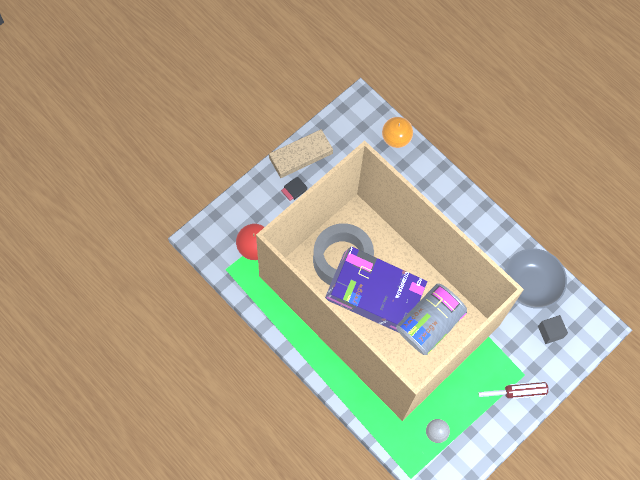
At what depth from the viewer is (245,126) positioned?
2858mm

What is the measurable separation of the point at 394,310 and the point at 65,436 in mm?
1046

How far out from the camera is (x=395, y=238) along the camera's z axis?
204.6 centimetres

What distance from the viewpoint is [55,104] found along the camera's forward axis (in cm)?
286.5

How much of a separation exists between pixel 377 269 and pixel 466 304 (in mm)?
208

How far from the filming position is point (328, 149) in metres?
2.091

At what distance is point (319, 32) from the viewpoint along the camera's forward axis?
9.737 feet

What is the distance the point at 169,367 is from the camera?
8.591 feet

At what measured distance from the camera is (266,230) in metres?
1.812

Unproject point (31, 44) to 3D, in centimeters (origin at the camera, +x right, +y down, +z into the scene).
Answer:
(-79.3, -53.7, 292.8)

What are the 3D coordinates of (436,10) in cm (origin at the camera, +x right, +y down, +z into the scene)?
(32.9, -64.7, 300.4)

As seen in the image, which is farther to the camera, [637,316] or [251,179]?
[637,316]

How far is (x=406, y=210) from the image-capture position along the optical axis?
193.2cm

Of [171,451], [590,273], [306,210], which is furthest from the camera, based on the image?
[590,273]

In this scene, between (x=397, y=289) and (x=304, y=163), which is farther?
(x=304, y=163)

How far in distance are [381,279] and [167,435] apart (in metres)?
0.901

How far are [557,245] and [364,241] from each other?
93.8 cm
